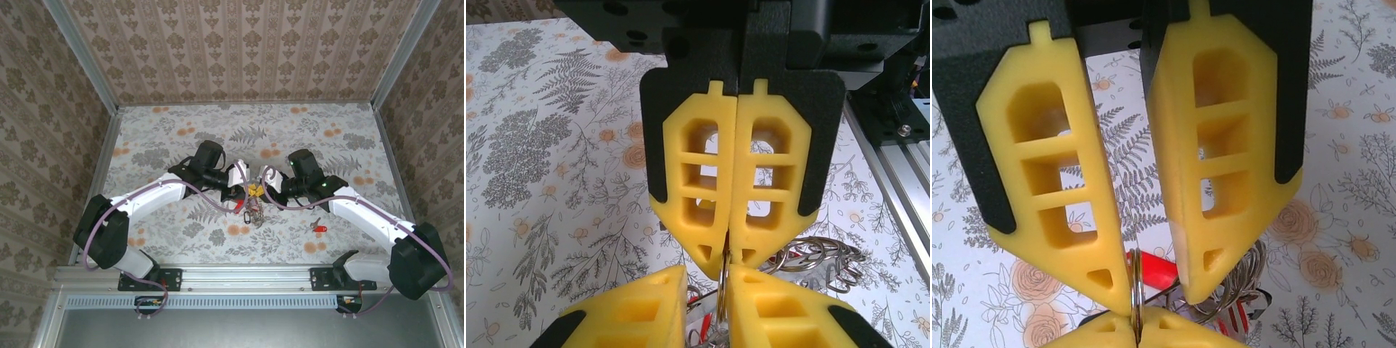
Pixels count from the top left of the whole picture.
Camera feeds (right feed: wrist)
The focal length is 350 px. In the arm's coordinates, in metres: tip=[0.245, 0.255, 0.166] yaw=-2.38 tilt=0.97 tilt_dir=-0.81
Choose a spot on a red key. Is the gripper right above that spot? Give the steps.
Red key: at (1158, 266)
Where the gripper would land: (1136, 326)
Offset right in the picture ≈ 0.016 m
Offset up in the picture ≈ 0.062 m
Picture right, in the arm's axes = (cos(yaw), sin(yaw)) = (cos(-2.38), sin(-2.38)) = (-0.724, -0.690)
Picture up, in the arm's axes = (-sin(yaw), cos(yaw)) = (0.690, -0.724)
Move = offset right × picture right + offset up × picture up = 0.016 × (-0.724, -0.690) + 0.062 × (0.690, -0.724) = (0.031, -0.056) m
Goal = tip + move = (0.245, 0.255) + (0.031, -0.056) = (0.276, 0.199) m
Length of the move = √(0.031² + (-0.056)²) = 0.064 m
Lined up (within 0.02 m)? 0.064 ≥ 0.02, so no
